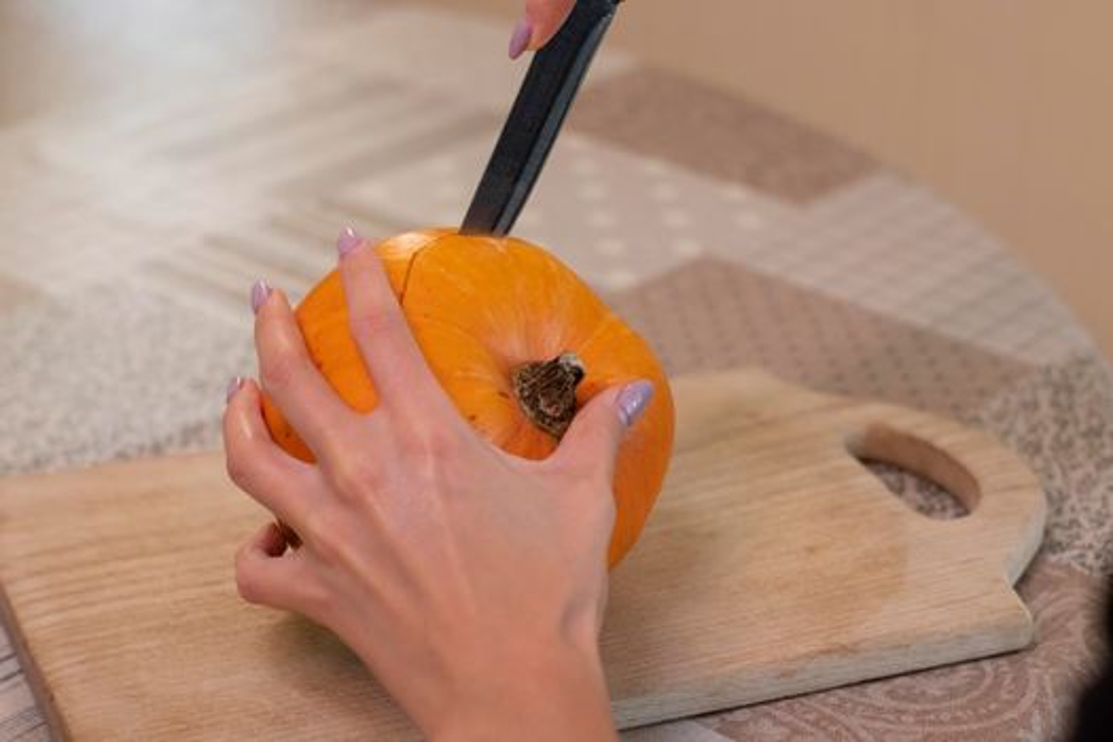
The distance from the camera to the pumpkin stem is 39.3 inches.
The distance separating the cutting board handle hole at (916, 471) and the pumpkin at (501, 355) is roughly 11.3 inches.
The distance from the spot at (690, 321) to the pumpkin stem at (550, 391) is 15.5 inches.
